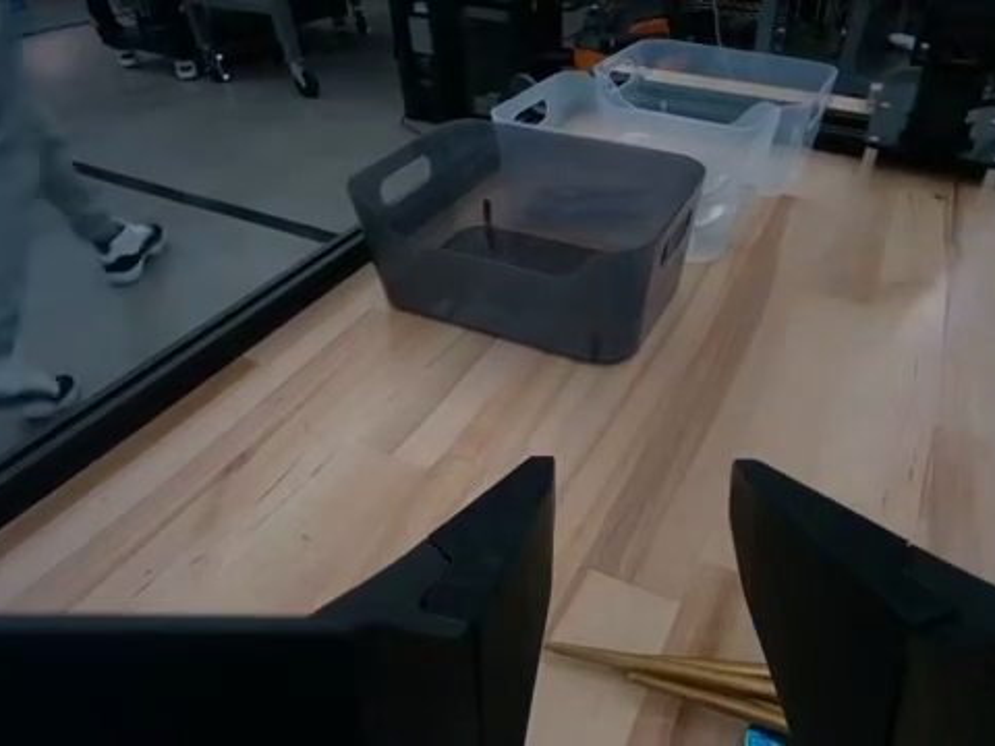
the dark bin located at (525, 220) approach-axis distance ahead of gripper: 42.9 centimetres
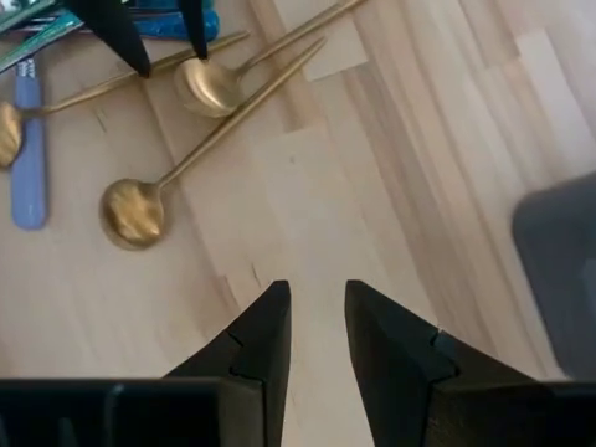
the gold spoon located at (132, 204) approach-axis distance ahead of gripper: 11.9 centimetres
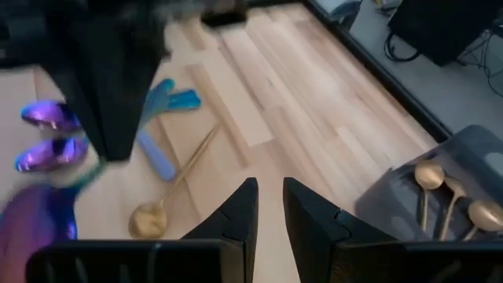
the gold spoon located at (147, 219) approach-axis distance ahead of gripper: 12.1 centimetres
